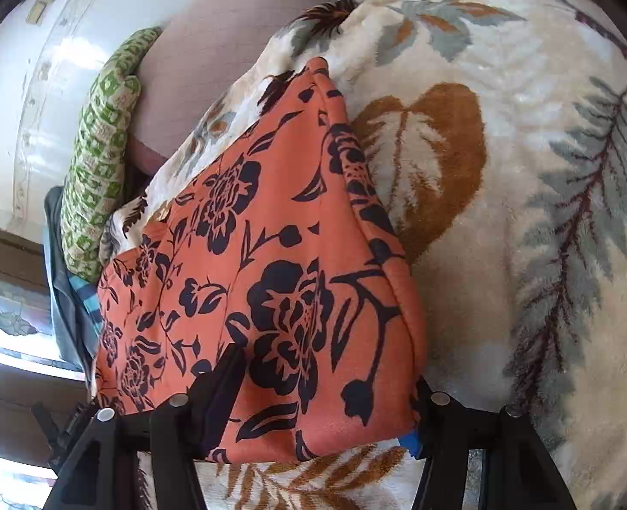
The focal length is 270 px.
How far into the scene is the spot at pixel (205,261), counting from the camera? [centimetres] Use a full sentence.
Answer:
From the viewpoint of this photo, the spot at pixel (205,261) is 17.4 cm away.
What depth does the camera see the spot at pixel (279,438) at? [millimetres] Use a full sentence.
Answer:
Looking through the camera, the spot at pixel (279,438) is about 87 mm away.
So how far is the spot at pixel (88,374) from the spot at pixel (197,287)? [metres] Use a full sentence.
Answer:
The spot at pixel (197,287) lies at a distance from the spot at pixel (88,374) of about 0.729 m.
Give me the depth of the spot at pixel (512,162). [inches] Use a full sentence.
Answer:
The camera sees the spot at pixel (512,162) at a depth of 3.8 in.
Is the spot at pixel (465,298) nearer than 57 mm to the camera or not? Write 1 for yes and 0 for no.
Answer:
0
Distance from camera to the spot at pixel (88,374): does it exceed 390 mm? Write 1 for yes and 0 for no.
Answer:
1
